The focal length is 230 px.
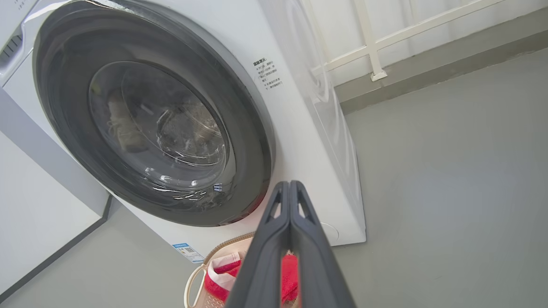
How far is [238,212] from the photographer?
463mm

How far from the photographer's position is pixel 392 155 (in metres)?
0.71

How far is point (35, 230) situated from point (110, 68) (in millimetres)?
1461

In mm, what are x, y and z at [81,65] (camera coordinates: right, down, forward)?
(-313, -144, 372)

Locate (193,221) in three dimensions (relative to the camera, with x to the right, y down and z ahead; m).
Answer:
(-0.181, 0.153, 0.530)

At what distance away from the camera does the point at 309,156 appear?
1.318 feet

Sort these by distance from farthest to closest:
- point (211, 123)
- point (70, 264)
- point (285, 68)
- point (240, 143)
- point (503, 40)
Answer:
point (70, 264)
point (503, 40)
point (211, 123)
point (240, 143)
point (285, 68)

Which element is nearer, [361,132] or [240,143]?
[240,143]

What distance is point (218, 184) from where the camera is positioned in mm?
466

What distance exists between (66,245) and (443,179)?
1.87 metres

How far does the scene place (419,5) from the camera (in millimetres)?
842

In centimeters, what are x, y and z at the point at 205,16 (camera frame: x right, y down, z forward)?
(-9.1, -18.5, 30.7)

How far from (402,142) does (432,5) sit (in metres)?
0.58

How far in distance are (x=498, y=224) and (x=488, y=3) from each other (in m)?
0.86

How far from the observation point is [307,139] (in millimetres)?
383

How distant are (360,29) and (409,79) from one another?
0.934 feet

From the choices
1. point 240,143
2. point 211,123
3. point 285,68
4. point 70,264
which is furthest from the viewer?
point 70,264

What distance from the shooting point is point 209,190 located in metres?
0.48

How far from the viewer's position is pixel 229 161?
0.42 metres

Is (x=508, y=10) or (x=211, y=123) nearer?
(x=211, y=123)

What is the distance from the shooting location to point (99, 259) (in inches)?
42.98

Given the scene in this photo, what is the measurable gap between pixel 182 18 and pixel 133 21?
0.06m

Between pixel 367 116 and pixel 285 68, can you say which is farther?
pixel 367 116
